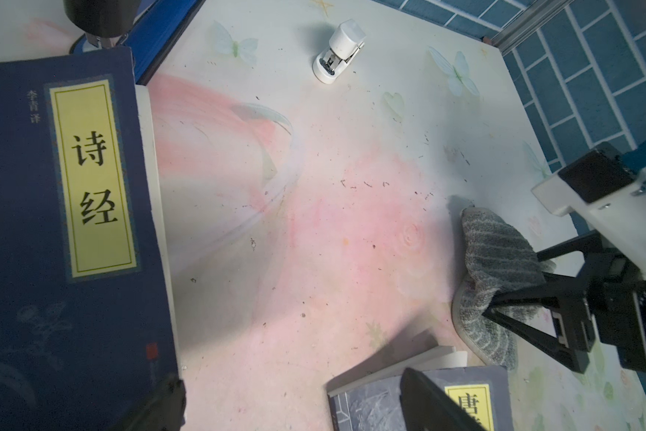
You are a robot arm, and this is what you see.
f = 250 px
How much does the wrist need to advance for the fingertips to be even with the book located at (59, 332)?
Answer:
2.2 cm.
Q: lateral offset of the book located at (59, 332) from the end effector's fingertips.
a) right: 10.9 cm b) left: 10.9 cm
Answer:
b) left: 10.9 cm
